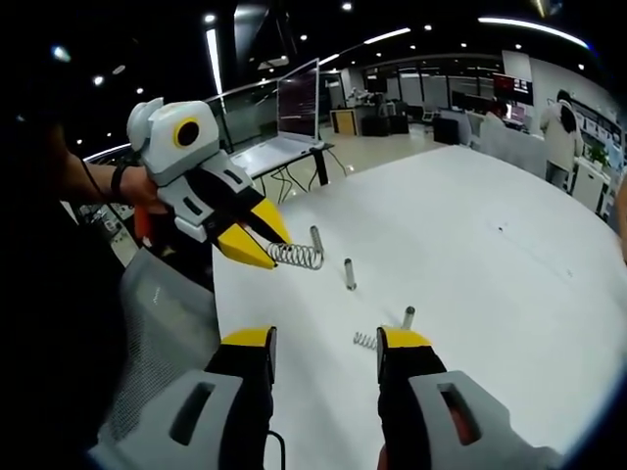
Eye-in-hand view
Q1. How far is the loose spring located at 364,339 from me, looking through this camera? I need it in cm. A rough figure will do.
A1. Somewhere near 24 cm.

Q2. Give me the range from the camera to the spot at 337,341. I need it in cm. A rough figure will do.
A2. I'd say 25 cm.

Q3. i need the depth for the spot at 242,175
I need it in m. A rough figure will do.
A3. 0.18 m from the camera.

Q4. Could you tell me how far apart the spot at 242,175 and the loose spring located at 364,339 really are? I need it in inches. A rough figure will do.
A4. They're about 9 in apart.

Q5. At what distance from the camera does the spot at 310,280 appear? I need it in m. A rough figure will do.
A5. The camera is 0.35 m from the spot at 310,280.

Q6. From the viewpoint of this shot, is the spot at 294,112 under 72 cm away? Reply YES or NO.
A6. YES.

